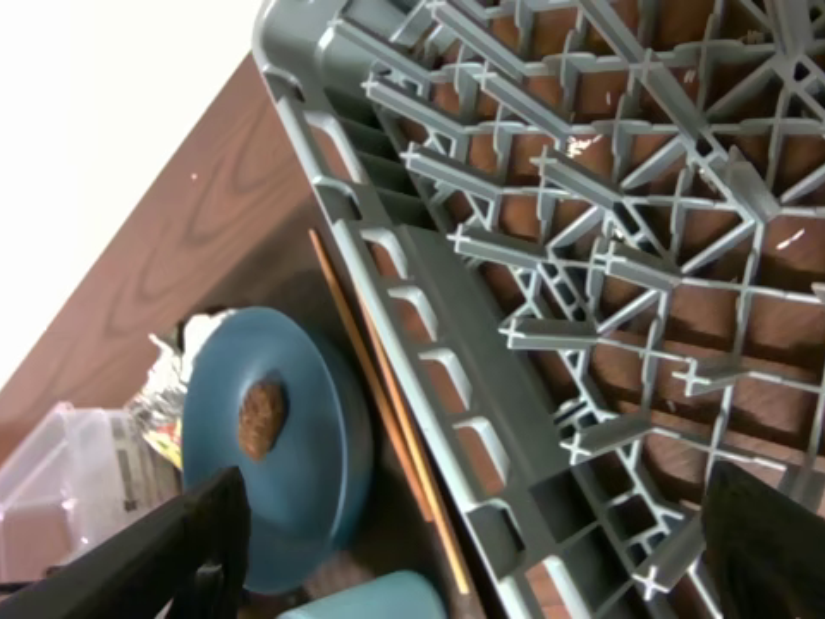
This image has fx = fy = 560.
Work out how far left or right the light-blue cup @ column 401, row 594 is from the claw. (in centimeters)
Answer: left: 5.3 centimeters
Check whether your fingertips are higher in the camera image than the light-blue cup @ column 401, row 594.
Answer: yes
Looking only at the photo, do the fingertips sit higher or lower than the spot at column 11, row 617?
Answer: higher
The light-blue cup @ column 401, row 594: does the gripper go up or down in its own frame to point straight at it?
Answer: down
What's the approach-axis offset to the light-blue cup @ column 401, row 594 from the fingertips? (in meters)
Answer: about 0.181 meters
